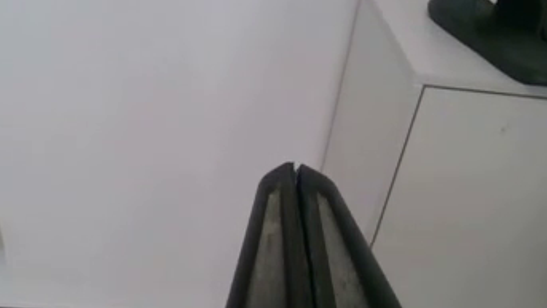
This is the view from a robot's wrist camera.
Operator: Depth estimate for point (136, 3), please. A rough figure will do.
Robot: 738 mm from the camera.
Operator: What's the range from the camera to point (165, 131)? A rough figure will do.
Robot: About 839 mm.
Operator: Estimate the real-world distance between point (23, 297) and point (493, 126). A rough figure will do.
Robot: Estimated: 935 mm.
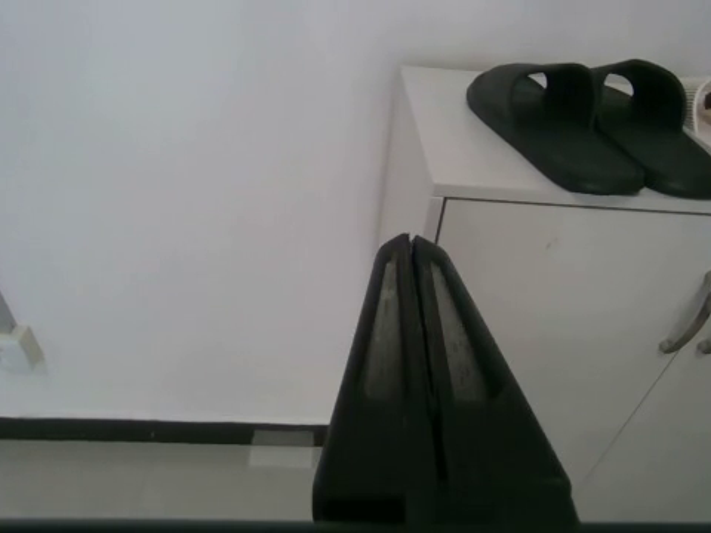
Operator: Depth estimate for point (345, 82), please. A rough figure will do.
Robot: 602 mm from the camera.
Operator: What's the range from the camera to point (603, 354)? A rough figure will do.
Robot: About 470 mm.
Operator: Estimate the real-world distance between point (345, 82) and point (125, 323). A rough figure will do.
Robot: Estimated: 544 mm.
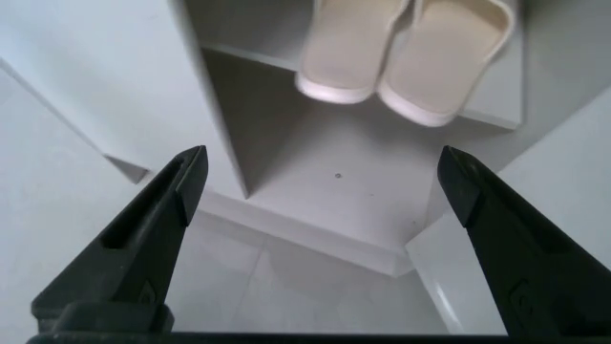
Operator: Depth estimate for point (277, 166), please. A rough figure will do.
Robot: 521 mm from the camera.
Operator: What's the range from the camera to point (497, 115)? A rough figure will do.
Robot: About 270 mm.
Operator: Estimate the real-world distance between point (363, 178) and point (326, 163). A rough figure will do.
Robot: Estimated: 65 mm.
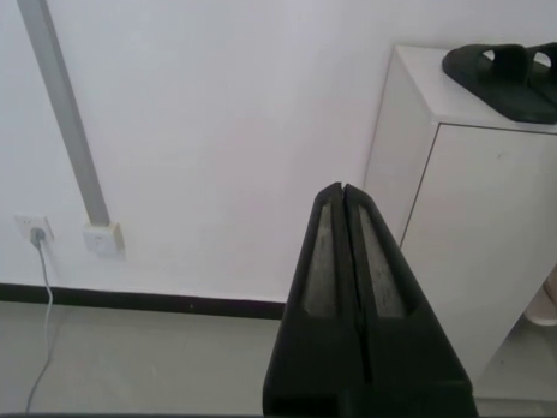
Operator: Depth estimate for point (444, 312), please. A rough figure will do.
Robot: 682 mm from the camera.
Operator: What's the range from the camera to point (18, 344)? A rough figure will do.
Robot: About 1066 mm.
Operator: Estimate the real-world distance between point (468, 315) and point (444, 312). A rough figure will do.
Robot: Estimated: 50 mm.
